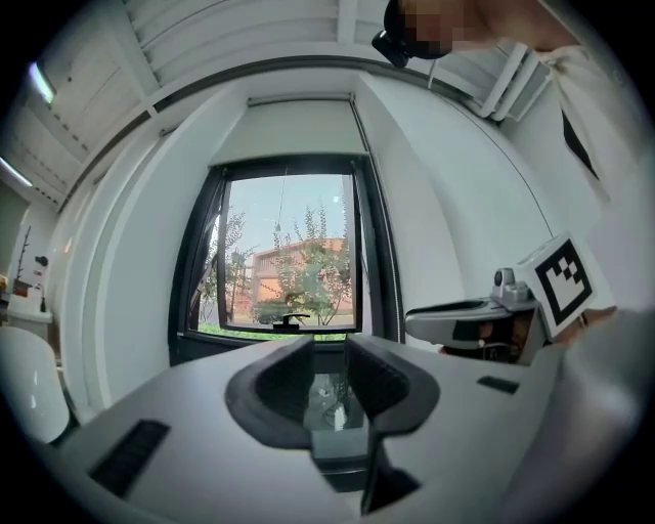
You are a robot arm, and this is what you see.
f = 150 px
Taking depth into account, the white blind at (287, 127) and point (361, 306) are 96 cm apart.
From the viewpoint of this photo, the white blind at (287, 127) is 63 cm away.
Point (384, 330) sits 43 cm from the camera.
Depth-wise, of point (406, 184) and point (236, 199), the nearer is point (406, 184).
The estimated depth of point (366, 146) from the camera is 58 cm.
The distance from the camera to point (296, 269) is 68 cm.
Relative to the camera, point (361, 306) sits at a depth of 65 cm.
The distance from the camera to point (241, 259) is 68 cm.
